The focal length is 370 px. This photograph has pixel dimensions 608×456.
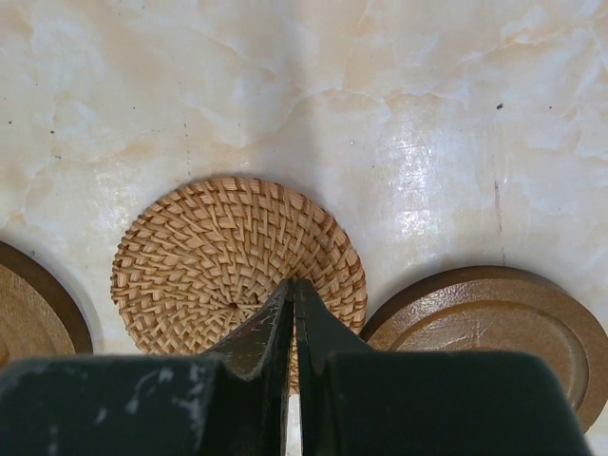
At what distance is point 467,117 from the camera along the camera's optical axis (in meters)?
0.131

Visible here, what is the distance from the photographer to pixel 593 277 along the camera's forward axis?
0.152 m

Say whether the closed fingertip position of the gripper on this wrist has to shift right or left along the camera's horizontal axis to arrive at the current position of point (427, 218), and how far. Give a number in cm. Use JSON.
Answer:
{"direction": "right", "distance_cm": 5.2}

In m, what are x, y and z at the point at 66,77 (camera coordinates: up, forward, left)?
(0.054, 0.130, 0.084)

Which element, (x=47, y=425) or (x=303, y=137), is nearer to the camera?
(x=47, y=425)

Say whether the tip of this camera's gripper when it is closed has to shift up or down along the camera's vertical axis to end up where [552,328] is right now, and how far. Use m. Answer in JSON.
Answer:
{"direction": "down", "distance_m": 0.020}

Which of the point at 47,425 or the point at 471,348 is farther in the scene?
the point at 471,348

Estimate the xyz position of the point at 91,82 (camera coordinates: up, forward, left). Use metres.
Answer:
(0.053, 0.131, 0.075)

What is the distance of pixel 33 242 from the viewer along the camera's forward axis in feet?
0.504

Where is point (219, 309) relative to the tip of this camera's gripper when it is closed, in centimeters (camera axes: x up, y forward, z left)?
(-1.3, 0.9, 3.2)

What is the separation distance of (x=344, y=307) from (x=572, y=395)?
0.108 m

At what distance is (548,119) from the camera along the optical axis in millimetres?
130

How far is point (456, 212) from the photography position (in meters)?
0.144

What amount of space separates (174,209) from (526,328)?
150 mm

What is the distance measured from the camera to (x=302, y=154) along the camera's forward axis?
138 mm

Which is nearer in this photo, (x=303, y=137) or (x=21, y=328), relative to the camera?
(x=303, y=137)

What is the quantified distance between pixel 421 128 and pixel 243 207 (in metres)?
0.071

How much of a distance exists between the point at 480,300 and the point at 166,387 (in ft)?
0.465

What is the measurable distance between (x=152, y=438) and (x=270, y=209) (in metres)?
0.115

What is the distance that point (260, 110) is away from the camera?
133 mm

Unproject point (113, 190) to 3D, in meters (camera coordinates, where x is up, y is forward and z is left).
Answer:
(0.016, 0.145, 0.074)

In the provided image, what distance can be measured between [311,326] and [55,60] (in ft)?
0.416

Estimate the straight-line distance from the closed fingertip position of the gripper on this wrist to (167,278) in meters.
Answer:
0.053

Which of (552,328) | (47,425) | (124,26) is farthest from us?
(552,328)

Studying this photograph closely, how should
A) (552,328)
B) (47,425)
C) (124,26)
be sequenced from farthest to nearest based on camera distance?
(552,328)
(124,26)
(47,425)

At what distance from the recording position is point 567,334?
0.152 m

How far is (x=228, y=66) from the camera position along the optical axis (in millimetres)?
128
